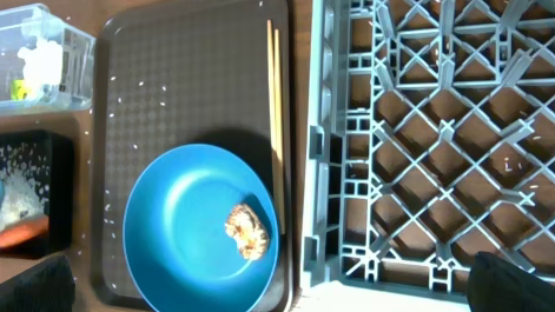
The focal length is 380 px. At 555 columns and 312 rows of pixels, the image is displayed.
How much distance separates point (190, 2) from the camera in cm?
50.4

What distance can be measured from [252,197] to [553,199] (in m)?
0.29

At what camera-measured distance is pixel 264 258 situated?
429mm

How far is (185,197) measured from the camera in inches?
18.87

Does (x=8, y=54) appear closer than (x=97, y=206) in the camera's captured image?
No

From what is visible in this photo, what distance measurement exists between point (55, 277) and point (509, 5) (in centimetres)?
36.4

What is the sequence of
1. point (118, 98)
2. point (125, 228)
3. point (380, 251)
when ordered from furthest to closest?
point (118, 98) > point (125, 228) > point (380, 251)

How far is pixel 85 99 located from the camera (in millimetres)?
543

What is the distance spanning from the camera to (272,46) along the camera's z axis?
0.45 metres

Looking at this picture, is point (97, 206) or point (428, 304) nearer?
point (428, 304)

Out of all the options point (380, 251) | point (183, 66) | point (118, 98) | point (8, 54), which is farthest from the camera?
point (8, 54)

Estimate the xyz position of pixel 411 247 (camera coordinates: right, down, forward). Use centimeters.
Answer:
(13.3, 9.1, 38.2)

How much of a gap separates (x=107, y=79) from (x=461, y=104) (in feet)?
1.53

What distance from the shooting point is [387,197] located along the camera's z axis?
1.287ft

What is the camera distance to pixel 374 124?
0.39m

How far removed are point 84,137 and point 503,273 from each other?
58.9cm

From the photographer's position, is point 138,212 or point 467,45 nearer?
point 467,45

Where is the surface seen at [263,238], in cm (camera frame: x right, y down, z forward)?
(-1.5, 9.0, 42.2)

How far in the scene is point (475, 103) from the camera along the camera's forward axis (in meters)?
0.37

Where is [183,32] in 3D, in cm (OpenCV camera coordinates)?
(-12.6, -16.6, 50.6)

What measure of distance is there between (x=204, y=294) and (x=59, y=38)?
0.38 m

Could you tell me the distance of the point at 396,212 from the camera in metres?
0.39

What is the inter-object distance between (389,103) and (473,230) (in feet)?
0.48
